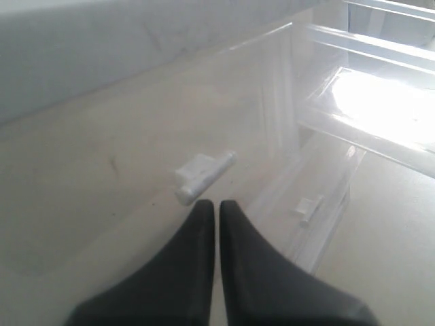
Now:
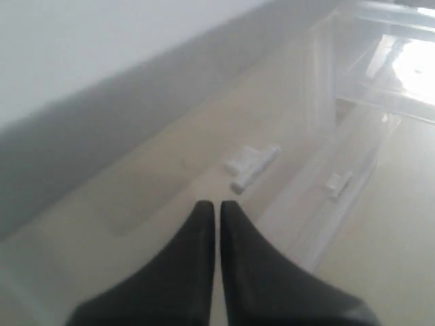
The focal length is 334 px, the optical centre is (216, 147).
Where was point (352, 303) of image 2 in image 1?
on the gripper
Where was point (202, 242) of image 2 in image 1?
on the gripper
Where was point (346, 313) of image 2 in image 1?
on the gripper
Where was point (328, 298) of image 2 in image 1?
on the gripper
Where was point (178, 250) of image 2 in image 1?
on the gripper
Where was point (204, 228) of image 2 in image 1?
on the gripper
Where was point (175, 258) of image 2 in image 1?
on the gripper
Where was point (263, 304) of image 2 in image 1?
on the gripper
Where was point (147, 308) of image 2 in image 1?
on the gripper
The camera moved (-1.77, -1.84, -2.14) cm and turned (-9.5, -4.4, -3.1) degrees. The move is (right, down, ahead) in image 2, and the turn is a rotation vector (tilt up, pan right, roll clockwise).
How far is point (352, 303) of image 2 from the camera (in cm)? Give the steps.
In image 1: it moves with the camera, so can't triangulate
Depth by eye ≈ 5.3 cm
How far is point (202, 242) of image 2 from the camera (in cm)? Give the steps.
In image 1: it moves with the camera, so can't triangulate
Depth by eye ≈ 8.7 cm
